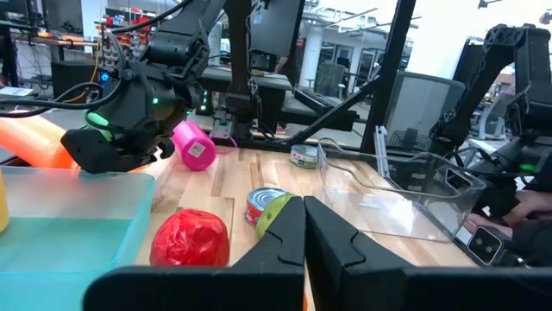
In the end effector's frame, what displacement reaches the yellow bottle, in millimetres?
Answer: 337 mm left / 123 mm down / 189 mm forward
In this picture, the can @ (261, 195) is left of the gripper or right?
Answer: left
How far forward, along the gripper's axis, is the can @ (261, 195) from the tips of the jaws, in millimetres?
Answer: 302 mm
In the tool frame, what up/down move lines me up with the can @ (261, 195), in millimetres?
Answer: 152 mm down
